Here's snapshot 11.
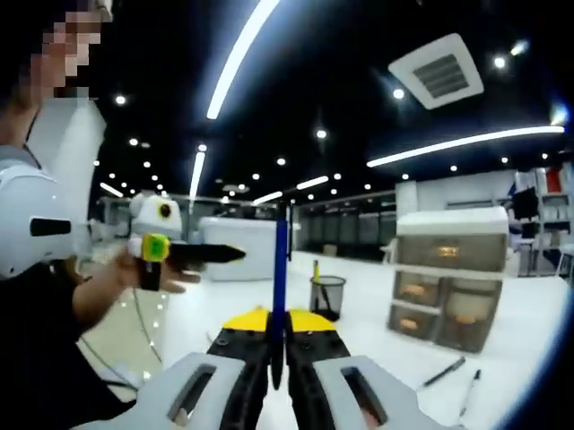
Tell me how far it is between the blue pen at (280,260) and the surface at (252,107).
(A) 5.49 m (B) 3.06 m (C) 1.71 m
(B) 3.06 m
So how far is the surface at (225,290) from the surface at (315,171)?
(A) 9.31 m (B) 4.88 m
(B) 4.88 m
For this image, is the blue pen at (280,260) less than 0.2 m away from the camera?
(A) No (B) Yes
(B) Yes
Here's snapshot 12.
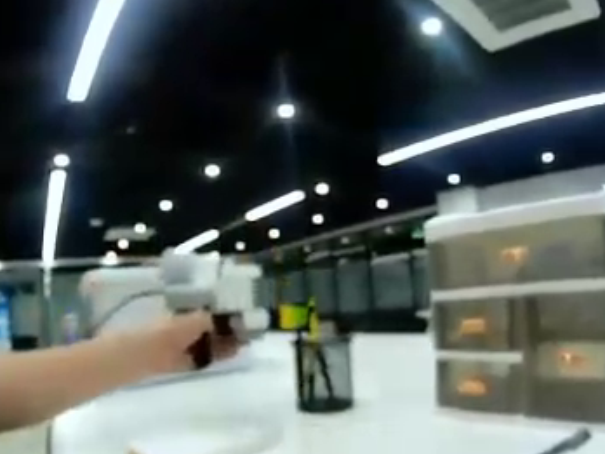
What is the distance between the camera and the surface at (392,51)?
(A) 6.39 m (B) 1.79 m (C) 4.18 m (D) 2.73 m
(D) 2.73 m
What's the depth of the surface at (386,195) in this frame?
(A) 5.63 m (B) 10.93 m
(A) 5.63 m
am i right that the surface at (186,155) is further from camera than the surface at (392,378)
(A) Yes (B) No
(A) Yes
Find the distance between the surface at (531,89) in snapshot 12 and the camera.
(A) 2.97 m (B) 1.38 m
(A) 2.97 m
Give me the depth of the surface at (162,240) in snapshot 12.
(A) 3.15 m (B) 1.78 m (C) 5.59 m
(C) 5.59 m
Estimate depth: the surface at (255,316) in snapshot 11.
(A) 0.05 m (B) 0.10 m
(B) 0.10 m
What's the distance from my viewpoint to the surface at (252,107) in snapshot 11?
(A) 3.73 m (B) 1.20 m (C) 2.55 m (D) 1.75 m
(C) 2.55 m
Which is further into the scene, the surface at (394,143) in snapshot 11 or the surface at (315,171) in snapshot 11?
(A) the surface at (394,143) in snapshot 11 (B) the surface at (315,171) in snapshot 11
(B) the surface at (315,171) in snapshot 11
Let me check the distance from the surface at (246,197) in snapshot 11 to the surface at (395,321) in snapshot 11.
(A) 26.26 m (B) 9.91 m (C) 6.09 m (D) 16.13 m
(C) 6.09 m
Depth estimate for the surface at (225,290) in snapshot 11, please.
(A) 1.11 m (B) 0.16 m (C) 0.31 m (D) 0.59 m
(D) 0.59 m
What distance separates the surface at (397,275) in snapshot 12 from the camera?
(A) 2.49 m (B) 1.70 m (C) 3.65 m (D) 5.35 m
(D) 5.35 m
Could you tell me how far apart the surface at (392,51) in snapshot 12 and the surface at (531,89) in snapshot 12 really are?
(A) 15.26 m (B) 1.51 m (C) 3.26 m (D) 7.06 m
(B) 1.51 m
